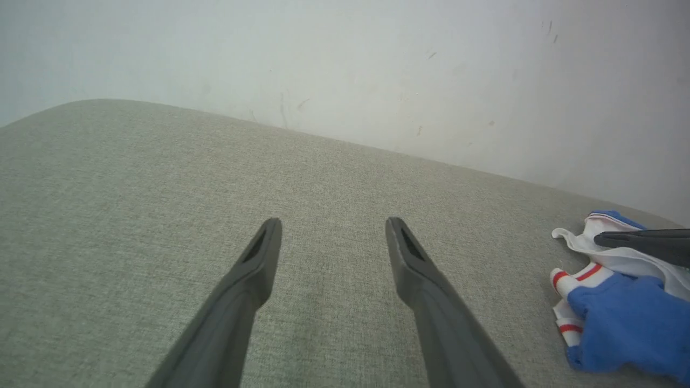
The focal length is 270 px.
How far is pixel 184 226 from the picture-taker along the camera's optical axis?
0.19 m

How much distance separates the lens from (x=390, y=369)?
14.0cm

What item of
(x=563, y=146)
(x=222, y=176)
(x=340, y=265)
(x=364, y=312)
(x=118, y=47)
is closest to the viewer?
(x=364, y=312)

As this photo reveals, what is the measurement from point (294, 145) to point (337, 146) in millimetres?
60

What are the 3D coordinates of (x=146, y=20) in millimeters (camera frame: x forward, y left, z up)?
(420, 321, 272)

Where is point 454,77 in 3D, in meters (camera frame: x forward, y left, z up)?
(0.452, -0.187, 0.186)

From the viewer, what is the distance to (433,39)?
419 millimetres

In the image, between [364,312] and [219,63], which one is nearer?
[364,312]

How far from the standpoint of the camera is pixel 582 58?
41.9 centimetres

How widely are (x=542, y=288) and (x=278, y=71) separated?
466 millimetres

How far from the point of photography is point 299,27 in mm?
419

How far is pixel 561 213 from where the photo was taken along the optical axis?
32.8cm

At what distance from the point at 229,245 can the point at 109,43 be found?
51.0 cm

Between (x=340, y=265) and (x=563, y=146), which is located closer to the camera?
(x=340, y=265)

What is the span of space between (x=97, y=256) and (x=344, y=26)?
42.0 cm

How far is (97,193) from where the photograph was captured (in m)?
0.20

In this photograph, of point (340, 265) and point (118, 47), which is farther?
point (118, 47)

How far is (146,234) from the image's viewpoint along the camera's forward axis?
0.576ft

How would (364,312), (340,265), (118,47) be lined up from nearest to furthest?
(364,312), (340,265), (118,47)

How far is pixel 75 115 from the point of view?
0.30 metres

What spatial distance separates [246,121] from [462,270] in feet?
1.10

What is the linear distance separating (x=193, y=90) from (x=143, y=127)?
9.00 inches

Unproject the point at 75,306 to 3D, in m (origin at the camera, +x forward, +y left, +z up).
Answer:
(0.133, 0.140, -0.062)
